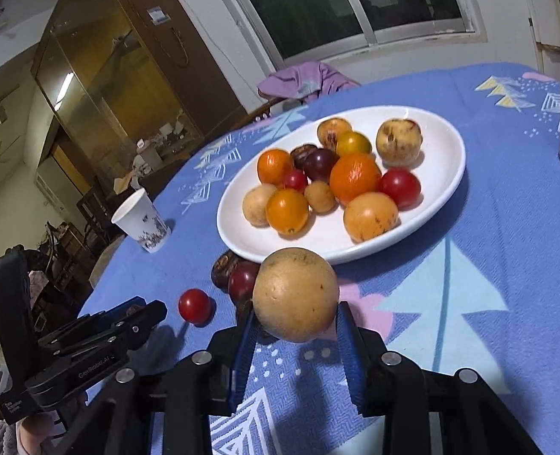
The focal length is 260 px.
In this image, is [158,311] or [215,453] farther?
[158,311]

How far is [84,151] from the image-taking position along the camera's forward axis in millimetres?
1534

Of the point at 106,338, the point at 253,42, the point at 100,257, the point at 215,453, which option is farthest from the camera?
the point at 100,257

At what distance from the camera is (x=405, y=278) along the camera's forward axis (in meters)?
0.161

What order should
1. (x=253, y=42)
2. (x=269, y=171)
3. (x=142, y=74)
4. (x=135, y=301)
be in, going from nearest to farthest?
(x=135, y=301) → (x=269, y=171) → (x=142, y=74) → (x=253, y=42)

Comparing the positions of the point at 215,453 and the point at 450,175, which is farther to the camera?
the point at 450,175

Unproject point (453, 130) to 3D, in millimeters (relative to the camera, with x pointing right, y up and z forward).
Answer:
(157, 92, 191)

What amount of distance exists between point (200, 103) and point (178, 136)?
1.350 feet

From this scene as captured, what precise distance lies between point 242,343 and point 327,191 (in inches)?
6.44

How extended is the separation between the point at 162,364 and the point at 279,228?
0.558 ft

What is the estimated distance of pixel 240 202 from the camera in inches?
11.82

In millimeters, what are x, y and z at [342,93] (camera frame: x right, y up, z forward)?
(121, 271, 470)

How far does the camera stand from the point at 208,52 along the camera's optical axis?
119.1cm

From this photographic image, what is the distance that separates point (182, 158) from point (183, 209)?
0.771 meters

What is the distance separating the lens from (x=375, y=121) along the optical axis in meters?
0.299

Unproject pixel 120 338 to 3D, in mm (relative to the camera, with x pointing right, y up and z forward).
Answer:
(-116, -76, 150)

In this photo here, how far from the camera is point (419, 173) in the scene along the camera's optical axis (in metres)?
0.217

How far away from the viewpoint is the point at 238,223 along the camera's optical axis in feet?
0.880

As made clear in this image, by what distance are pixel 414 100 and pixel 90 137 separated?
6.415 feet

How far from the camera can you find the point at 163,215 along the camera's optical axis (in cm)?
47.1

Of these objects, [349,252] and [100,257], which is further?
[100,257]

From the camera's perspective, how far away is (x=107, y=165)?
1.600 m

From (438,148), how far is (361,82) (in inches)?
45.29
